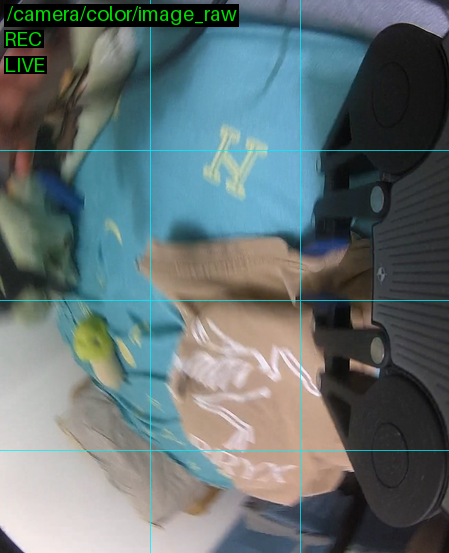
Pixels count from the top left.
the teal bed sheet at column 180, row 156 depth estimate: 20.7 cm.
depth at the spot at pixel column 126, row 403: 76.8 cm.
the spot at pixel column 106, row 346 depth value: 53.6 cm.
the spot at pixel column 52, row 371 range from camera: 109.8 cm.
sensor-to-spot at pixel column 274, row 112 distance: 14.6 cm.
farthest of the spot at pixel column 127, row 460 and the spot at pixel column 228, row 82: The spot at pixel column 127, row 460.
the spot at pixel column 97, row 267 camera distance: 42.6 cm.
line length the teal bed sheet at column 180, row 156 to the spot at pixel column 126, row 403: 87.2 cm.
